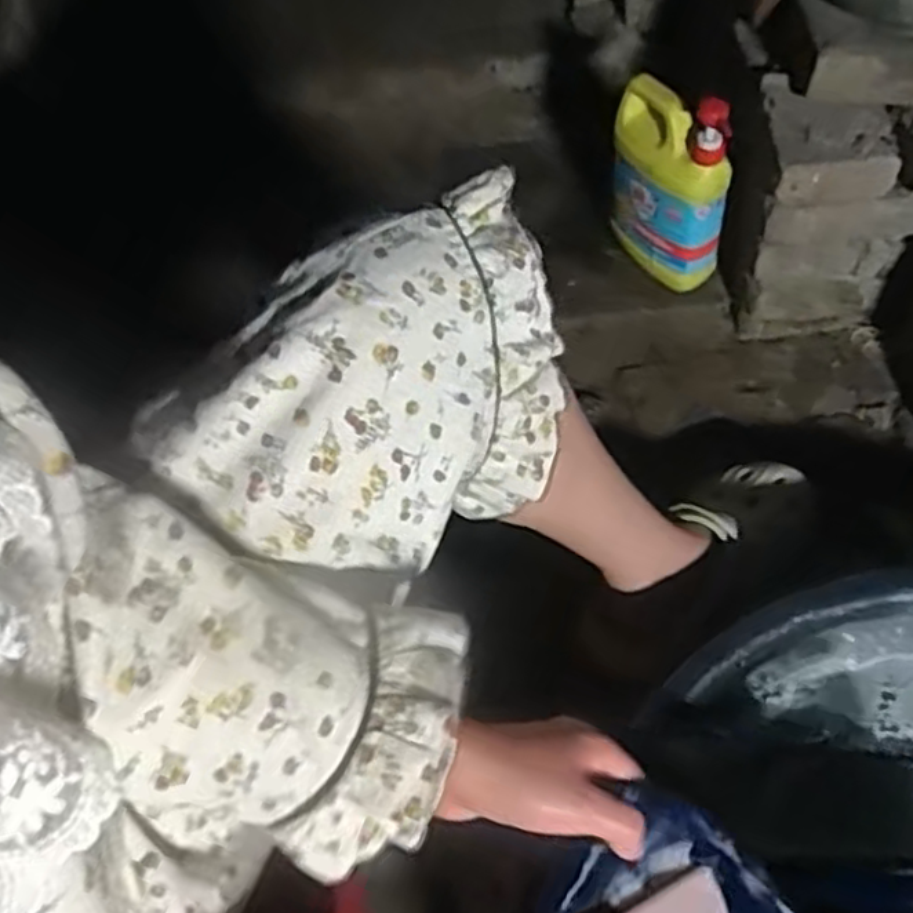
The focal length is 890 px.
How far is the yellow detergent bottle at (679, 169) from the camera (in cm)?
95.7
